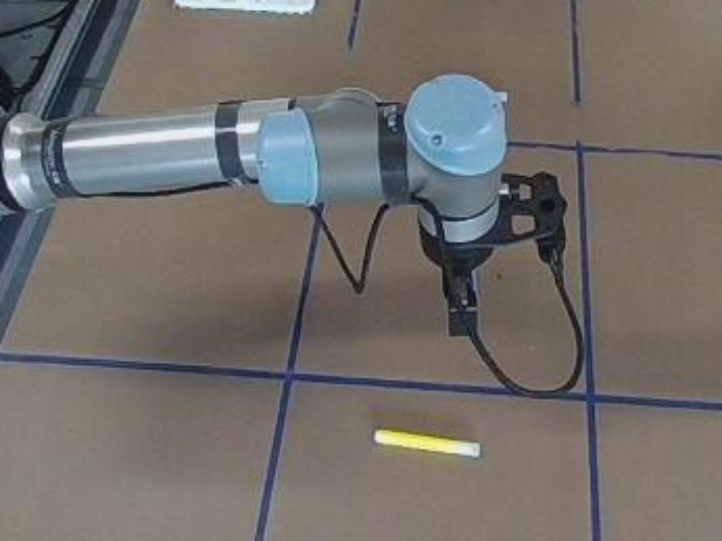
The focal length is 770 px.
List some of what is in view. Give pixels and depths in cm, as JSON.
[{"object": "yellow highlighter pen", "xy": [395, 439], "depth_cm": 97.0}]
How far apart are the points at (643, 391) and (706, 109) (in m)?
0.509
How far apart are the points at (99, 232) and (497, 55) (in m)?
0.708
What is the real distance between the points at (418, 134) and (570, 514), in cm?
59.8
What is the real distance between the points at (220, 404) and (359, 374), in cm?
18.4
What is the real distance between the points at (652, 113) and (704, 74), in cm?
14.1
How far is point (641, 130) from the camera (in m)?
1.262
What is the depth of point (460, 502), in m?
0.935
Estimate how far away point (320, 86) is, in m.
1.315
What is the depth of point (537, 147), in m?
1.239
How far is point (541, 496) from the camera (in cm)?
93.9
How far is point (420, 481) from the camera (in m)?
0.951
